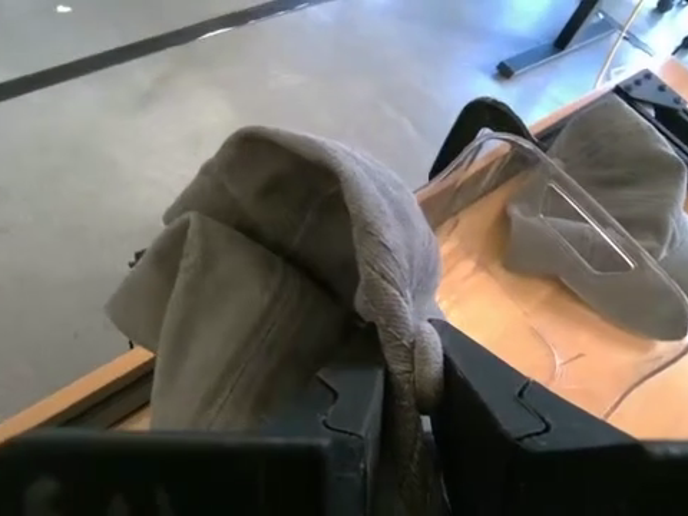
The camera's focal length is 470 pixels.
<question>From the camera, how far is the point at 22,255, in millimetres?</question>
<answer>1224 mm.</answer>
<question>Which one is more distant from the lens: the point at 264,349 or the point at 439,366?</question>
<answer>The point at 264,349.</answer>
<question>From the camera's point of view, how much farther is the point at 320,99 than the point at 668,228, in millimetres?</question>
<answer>1299 mm.</answer>
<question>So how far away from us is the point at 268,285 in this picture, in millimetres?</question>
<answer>133 mm.</answer>
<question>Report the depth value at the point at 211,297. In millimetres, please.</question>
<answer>137 mm.</answer>
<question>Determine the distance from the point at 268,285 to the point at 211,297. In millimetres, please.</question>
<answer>18 mm.</answer>
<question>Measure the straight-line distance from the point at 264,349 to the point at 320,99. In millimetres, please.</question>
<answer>1627 mm.</answer>
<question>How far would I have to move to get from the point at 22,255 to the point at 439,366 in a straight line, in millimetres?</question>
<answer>1431 mm.</answer>
